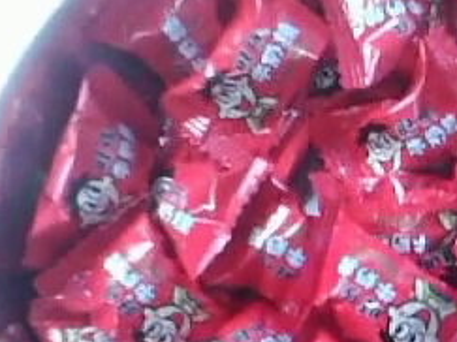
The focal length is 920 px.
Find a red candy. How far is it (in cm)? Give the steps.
Pixel: (102, 168)
Endpoints: (52, 161), (145, 194)
Size in pixels = √((145 − 52)² + (194 − 161)²) = 99 px
Real size ≈ 2.1 cm
Depth = focal length × real size ÷ size in pixels = 920 × 2.1 ÷ 99 = 19.5 cm
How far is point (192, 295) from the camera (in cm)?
20.0
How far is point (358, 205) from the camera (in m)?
0.196
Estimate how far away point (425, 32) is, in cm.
20.2
